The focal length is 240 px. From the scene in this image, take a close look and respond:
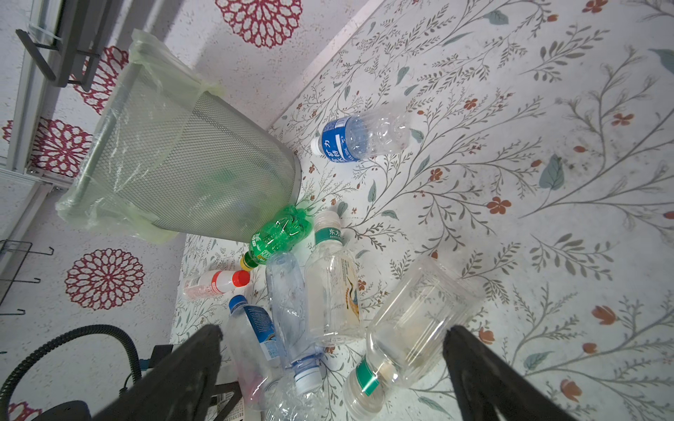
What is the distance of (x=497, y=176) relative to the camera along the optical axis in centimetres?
24.8

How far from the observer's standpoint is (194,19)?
0.48 m

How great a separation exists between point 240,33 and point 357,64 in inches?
10.76

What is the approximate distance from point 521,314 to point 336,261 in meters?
0.19

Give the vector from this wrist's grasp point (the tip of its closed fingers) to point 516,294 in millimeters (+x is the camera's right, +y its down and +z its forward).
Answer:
(163, 22, 115)

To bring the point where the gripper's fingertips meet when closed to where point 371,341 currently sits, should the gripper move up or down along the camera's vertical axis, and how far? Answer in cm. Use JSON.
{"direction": "down", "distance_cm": 7.1}

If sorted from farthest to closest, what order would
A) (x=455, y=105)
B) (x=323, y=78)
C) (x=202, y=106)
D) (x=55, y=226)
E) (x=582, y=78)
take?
(x=55, y=226), (x=323, y=78), (x=202, y=106), (x=455, y=105), (x=582, y=78)

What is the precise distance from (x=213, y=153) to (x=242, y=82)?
0.34 meters

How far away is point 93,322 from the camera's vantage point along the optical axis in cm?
63.1

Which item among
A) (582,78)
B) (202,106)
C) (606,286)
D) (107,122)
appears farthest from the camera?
(202,106)

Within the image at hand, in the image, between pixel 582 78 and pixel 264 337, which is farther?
pixel 264 337

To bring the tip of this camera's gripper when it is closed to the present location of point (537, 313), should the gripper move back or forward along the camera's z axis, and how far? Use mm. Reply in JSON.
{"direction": "forward", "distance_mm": 103}

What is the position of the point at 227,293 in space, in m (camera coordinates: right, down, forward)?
(-0.245, 0.185, 0.541)

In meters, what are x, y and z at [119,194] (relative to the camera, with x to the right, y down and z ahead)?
(-0.267, -0.013, 0.292)

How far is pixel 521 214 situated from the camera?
0.23 metres

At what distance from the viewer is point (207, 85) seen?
34.4 centimetres

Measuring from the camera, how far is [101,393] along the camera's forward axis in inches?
23.15

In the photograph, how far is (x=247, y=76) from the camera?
23.25 inches

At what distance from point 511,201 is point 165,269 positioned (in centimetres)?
97.4

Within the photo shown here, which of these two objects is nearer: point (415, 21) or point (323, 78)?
point (415, 21)

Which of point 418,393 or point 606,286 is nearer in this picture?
point 606,286

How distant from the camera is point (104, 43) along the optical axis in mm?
396

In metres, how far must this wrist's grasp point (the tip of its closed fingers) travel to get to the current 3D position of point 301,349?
0.24

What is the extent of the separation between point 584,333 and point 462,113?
0.23 meters

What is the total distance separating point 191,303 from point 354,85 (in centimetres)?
66.6

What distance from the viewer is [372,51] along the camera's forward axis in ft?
1.48

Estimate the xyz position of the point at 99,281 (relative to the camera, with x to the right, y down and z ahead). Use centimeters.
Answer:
(-67.5, 20.3, 67.6)
